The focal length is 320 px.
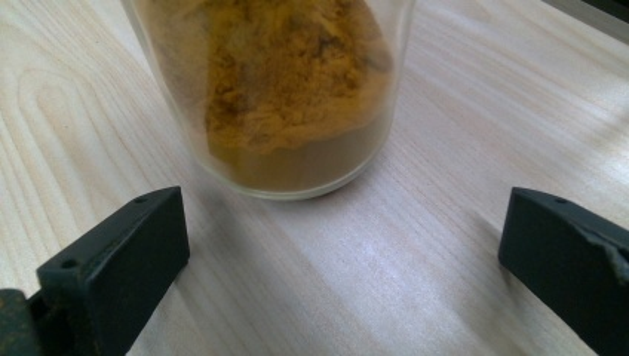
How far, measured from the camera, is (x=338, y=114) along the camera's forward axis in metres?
0.099

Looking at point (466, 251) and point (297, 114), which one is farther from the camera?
point (466, 251)

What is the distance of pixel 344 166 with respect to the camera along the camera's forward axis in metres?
0.119

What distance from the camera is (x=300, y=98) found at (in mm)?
91

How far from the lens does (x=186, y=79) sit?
78 millimetres

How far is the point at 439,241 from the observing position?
123mm

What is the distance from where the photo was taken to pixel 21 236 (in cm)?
12.3

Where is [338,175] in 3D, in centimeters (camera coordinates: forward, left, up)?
(12.1, -0.9, 0.1)

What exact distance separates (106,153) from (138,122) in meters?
0.020

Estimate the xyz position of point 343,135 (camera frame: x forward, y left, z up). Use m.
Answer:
(0.106, -0.010, 0.014)

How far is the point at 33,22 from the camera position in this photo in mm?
180

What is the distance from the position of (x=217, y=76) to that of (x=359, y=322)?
9.0cm

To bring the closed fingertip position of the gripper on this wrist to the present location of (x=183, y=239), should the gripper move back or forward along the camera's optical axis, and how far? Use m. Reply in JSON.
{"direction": "back", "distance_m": 0.021}

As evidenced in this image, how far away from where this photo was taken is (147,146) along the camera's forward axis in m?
0.143

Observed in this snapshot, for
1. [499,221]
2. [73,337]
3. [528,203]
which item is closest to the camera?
[73,337]

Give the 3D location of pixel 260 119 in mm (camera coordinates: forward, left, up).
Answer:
(94, 16, 17)

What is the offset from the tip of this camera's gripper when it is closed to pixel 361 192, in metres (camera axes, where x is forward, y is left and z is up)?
(0.021, -0.011, 0.001)

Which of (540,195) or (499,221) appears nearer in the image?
(540,195)

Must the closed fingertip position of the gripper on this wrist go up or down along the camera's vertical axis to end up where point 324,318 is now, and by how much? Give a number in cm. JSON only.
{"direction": "down", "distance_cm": 4.2}

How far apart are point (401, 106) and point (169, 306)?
0.128 m

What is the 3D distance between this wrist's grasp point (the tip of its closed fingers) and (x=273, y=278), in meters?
0.038

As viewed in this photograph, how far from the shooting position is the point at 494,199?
13.2 cm

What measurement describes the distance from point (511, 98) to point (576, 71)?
4.2 centimetres

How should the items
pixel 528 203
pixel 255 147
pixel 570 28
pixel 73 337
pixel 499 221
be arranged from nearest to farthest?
1. pixel 73 337
2. pixel 528 203
3. pixel 255 147
4. pixel 499 221
5. pixel 570 28

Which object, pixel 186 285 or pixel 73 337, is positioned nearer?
pixel 73 337

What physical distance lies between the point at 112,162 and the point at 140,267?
0.087 metres

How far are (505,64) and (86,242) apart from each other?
0.192m
